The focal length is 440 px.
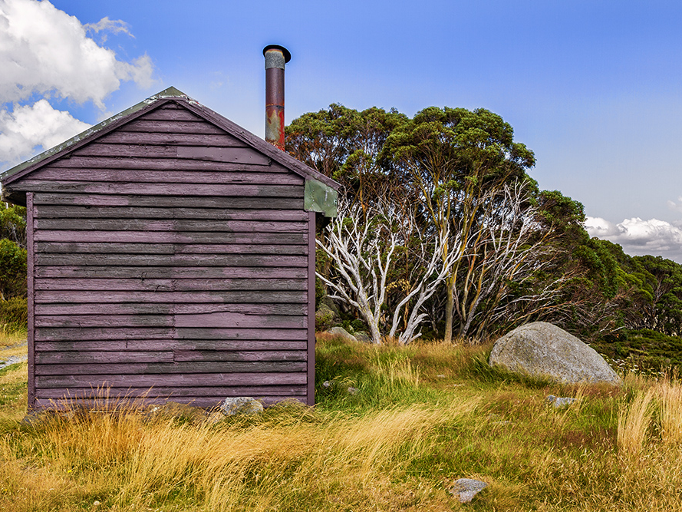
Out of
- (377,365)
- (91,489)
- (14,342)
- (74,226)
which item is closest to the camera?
(91,489)

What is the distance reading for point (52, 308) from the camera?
605cm

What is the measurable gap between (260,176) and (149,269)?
206 cm

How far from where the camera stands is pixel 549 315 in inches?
704

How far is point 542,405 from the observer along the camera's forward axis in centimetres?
647

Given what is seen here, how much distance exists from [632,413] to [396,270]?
37.7ft

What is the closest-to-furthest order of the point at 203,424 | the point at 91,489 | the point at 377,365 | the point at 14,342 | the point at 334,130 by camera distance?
the point at 91,489 → the point at 203,424 → the point at 377,365 → the point at 14,342 → the point at 334,130

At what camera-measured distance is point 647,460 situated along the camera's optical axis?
435 centimetres

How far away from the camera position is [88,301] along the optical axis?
6.09 m

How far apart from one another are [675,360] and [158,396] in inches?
765

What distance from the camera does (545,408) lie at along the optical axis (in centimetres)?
628

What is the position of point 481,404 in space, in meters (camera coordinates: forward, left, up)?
(6.61, -2.12, -2.24)

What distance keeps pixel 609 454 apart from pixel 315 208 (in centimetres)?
462

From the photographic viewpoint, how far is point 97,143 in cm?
623

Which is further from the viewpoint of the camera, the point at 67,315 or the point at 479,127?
the point at 479,127

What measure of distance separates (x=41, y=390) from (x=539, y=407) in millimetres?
7097

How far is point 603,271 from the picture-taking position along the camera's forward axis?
16490mm

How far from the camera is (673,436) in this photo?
16.6ft

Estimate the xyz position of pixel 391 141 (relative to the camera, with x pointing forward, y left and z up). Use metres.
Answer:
(16.76, -1.94, 4.39)

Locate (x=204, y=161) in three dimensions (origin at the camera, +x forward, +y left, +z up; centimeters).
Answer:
(636, 200, 138)

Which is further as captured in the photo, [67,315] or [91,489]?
[67,315]

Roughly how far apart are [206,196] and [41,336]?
9.81 feet

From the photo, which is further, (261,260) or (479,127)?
(479,127)
